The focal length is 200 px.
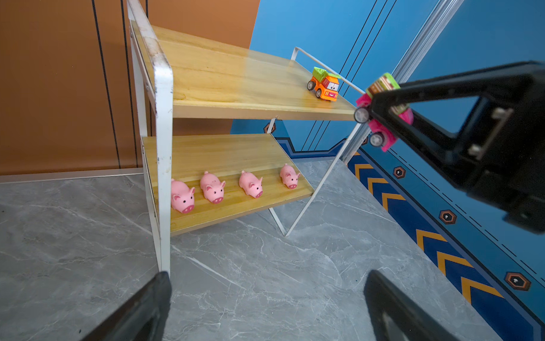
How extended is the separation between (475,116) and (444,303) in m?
0.665

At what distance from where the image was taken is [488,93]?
0.107m

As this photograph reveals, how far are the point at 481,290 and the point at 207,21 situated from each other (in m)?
0.992

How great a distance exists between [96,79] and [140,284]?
363 mm

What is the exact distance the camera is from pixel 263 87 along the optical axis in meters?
0.247

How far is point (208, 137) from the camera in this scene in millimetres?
425

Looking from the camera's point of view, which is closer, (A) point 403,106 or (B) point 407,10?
(A) point 403,106

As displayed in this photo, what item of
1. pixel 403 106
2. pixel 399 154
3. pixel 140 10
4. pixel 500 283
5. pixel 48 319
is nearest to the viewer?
pixel 403 106

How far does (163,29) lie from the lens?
0.271 metres

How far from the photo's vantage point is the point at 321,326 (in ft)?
1.323

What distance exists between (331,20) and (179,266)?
635 millimetres

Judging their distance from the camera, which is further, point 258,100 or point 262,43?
point 262,43

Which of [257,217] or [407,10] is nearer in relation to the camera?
[257,217]

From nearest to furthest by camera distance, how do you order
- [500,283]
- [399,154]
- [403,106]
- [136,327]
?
[136,327], [403,106], [500,283], [399,154]

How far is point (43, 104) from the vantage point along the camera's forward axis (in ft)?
1.184

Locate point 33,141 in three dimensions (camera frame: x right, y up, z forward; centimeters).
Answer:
(-48.0, 5.4, 39.1)

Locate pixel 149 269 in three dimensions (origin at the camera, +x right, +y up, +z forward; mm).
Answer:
(-225, -170, 366)

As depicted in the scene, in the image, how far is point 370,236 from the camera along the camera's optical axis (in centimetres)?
63.2

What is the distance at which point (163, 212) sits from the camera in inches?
8.80

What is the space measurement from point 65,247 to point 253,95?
414 millimetres

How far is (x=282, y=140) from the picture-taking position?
723mm

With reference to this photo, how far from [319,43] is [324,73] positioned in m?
0.314

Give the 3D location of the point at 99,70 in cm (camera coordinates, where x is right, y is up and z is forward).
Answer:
(-32.4, 17.4, 36.6)
